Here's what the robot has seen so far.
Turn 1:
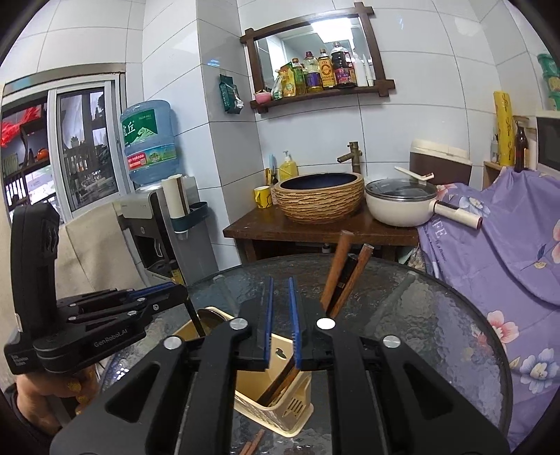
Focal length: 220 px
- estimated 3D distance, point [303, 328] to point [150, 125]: 985 mm
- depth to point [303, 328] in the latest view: 80 mm
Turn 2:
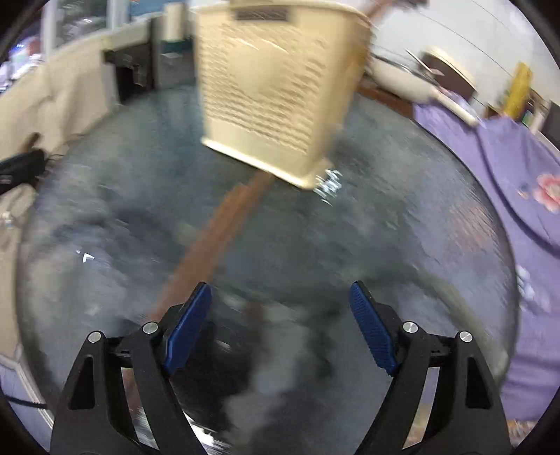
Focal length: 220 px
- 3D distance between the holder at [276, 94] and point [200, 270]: 139 mm
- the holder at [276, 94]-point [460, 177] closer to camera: the holder at [276, 94]
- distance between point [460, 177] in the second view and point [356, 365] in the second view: 357 mm
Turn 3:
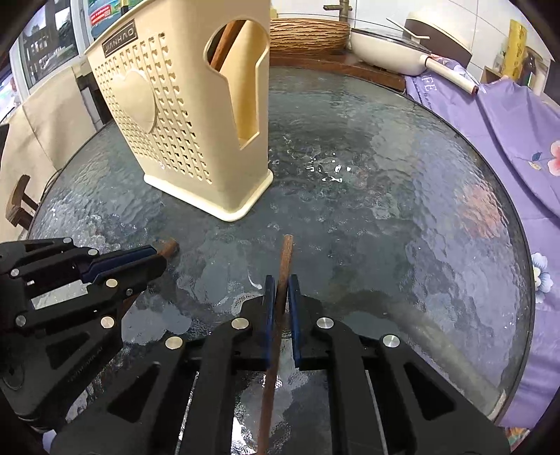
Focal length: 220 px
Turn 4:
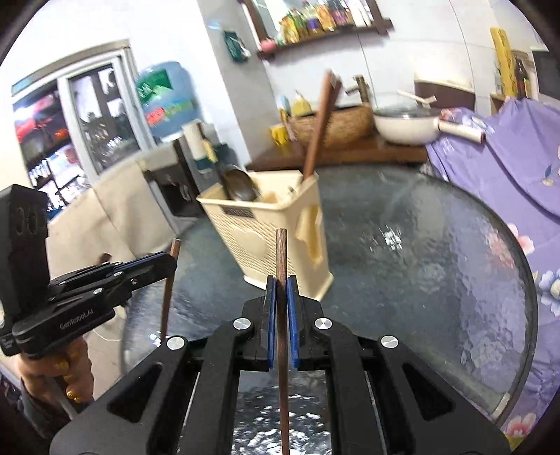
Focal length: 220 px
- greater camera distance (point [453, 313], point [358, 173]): point [358, 173]
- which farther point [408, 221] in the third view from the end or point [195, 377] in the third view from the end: point [408, 221] in the third view from the end
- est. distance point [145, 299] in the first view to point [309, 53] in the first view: 1157 mm
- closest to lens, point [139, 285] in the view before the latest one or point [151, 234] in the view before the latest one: point [139, 285] in the view before the latest one
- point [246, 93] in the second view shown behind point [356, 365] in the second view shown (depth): 58 mm
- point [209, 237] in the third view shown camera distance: 153 mm
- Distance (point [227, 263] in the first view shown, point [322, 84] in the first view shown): 1039 mm
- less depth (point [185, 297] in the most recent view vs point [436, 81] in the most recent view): point [185, 297] in the most recent view
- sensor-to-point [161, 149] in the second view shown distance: 205 mm
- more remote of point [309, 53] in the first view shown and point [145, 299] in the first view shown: point [309, 53] in the first view shown
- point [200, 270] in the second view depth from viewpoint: 126 mm
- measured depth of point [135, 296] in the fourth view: 383 mm
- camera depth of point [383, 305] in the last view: 232 mm
